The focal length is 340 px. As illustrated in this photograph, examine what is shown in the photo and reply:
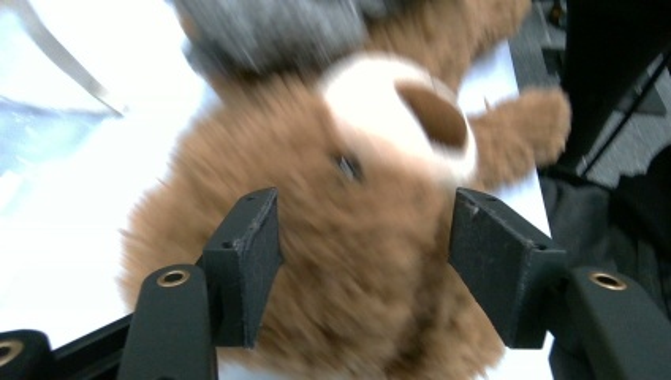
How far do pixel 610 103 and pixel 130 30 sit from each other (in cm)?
52.2

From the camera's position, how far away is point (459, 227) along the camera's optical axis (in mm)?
97

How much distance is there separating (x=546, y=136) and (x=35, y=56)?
409 millimetres

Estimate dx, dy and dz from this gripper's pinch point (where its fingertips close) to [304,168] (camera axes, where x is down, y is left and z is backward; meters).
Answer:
(-0.015, 0.021, -0.012)

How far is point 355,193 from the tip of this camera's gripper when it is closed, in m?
0.009

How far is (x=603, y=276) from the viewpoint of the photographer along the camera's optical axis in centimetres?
6.4

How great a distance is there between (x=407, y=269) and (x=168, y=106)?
24.6 centimetres

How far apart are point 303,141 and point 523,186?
0.536ft

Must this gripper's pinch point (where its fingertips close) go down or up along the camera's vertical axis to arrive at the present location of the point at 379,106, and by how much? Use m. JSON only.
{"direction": "up", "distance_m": 0.039}

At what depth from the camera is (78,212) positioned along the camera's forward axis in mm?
223

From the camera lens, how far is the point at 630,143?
3.353 feet

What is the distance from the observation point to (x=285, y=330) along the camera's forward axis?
0.098m

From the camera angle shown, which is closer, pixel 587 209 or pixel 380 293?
pixel 380 293

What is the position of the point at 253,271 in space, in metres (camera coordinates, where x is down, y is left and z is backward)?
(0.018, 0.018, -0.077)

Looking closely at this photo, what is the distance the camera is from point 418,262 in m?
0.099

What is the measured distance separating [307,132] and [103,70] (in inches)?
10.45

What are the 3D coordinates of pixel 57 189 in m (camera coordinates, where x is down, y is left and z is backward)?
(-0.001, 0.189, -0.232)

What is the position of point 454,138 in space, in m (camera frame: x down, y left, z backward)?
(-0.020, -0.045, -0.130)

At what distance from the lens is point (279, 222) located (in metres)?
0.102

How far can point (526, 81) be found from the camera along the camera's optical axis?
1.127 metres

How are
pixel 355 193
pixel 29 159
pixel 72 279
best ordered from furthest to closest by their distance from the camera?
pixel 29 159
pixel 72 279
pixel 355 193

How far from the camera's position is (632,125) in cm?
105.3

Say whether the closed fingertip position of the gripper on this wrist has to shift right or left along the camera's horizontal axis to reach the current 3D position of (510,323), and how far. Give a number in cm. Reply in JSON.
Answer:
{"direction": "right", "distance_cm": 2.8}

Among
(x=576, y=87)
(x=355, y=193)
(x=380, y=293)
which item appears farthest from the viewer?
(x=576, y=87)

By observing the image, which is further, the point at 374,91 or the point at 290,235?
the point at 374,91

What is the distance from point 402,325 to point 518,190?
161 mm

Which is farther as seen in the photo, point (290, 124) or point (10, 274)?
point (10, 274)
